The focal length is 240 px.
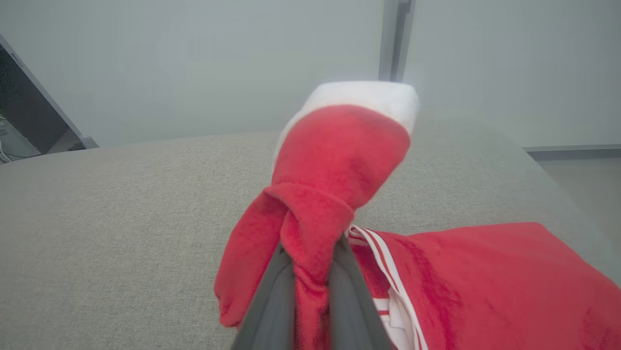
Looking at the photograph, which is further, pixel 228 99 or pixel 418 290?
pixel 228 99

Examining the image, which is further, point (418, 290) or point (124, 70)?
point (124, 70)

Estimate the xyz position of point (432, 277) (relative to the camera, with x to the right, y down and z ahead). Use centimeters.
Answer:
(9.3, 6.3, 18.1)

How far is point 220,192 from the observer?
0.306m

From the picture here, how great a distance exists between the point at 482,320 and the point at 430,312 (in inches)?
1.33

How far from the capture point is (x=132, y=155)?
40.6 centimetres

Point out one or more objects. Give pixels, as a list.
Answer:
- red garment (335, 155)

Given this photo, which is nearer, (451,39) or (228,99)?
(451,39)

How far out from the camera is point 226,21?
53.3cm

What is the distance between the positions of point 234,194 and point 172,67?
1.705 ft

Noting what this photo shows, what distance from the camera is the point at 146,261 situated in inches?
9.70

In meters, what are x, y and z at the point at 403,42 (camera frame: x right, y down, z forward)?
(0.221, -0.359, 0.558)

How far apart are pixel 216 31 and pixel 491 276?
67.7cm

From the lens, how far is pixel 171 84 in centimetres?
64.3

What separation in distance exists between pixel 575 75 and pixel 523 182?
568 millimetres

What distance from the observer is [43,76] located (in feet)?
2.062

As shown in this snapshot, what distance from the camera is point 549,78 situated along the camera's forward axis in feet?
1.895

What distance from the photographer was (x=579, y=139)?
722 mm
